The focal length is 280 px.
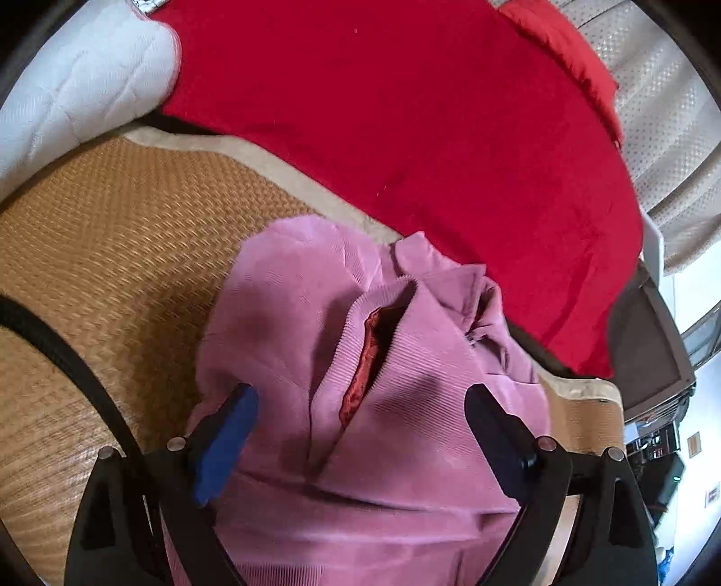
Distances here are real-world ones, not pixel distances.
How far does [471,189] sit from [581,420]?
1.996ft

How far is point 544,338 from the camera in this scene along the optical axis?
1.672 ft

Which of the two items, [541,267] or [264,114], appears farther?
[541,267]

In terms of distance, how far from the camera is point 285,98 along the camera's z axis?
31.8cm

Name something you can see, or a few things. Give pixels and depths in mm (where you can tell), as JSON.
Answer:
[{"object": "red-lined cuff", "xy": [364, 361]}, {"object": "pink corduroy jacket", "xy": [405, 428]}, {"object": "red blanket", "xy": [427, 135], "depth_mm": 384}, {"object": "woven straw mat", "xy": [113, 271]}]

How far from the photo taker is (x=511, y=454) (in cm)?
6.9

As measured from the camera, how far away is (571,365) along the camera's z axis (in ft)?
1.78

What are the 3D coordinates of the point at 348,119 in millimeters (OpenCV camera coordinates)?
(-16, -296, 356)

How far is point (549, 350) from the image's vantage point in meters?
0.52

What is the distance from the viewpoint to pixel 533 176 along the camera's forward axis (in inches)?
16.00

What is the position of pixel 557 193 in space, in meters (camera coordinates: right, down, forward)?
(0.405, -0.235, 0.416)

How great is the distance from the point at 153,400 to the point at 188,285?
0.256 ft

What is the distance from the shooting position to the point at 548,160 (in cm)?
39.5

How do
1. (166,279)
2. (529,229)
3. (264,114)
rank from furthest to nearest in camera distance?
(529,229) > (264,114) > (166,279)

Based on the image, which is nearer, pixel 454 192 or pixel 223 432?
pixel 223 432

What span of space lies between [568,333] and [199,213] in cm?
71.5

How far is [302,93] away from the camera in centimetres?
32.0
